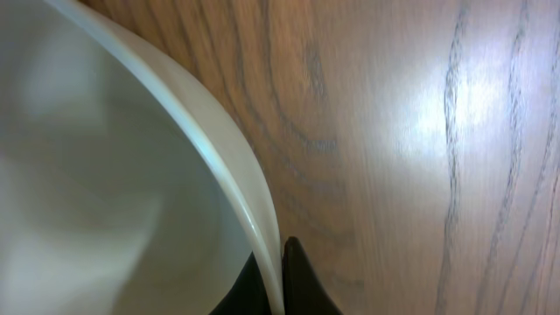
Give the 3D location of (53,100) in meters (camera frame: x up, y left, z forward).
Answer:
(0.023, 0.092, 0.115)

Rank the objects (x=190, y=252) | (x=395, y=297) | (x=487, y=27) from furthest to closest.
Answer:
(x=395, y=297) → (x=190, y=252) → (x=487, y=27)

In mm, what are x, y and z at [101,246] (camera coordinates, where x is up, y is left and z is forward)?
(-44, 87, 139)

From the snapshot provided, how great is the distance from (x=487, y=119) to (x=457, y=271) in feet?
0.286

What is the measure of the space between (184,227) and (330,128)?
0.082 meters

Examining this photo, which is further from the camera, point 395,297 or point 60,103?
point 395,297

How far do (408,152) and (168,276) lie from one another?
129 millimetres

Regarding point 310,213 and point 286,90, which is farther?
point 310,213

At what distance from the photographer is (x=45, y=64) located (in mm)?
109

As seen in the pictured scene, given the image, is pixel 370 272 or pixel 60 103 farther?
pixel 370 272

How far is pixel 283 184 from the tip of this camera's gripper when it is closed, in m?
0.043

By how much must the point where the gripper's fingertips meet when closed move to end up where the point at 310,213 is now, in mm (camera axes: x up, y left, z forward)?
(7, -16, 43)

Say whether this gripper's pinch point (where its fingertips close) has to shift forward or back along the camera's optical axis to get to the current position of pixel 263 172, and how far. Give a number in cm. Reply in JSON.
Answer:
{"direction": "forward", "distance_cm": 3.4}

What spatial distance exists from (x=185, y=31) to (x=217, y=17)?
0.013 meters

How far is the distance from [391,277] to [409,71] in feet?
0.361

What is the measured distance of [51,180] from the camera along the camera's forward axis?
12.8cm

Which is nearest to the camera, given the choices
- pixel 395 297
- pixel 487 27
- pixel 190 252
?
pixel 487 27

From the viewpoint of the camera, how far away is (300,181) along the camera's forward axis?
0.131m

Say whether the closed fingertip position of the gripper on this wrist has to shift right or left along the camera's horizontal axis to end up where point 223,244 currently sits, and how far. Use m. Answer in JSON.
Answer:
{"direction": "left", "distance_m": 0.025}

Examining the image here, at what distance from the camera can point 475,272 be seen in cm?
15.7

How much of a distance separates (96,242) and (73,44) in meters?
0.091

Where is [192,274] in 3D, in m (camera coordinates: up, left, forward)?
(-0.057, 0.042, 0.138)

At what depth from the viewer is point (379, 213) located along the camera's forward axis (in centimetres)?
13.9

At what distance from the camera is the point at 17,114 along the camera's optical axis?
11.7 centimetres

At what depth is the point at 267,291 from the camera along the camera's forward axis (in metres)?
0.061

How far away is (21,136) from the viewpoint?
4.74 inches

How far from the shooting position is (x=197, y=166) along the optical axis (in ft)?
0.407
